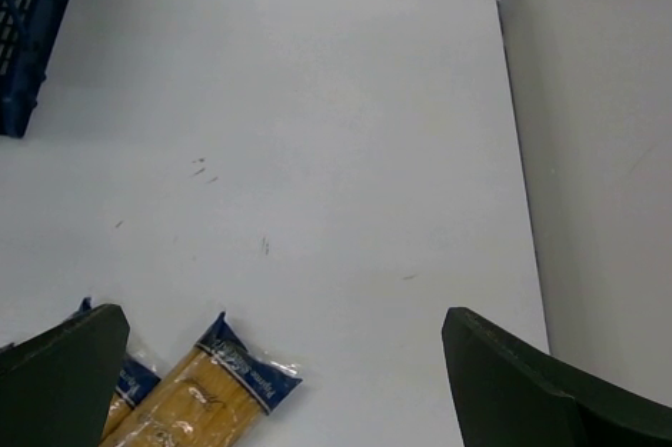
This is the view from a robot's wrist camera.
**Question:** how far from the dark blue spaghetti packet located at x=268, y=384 are the gripper tips right now
[millimetres]
**Answer:** 249 millimetres

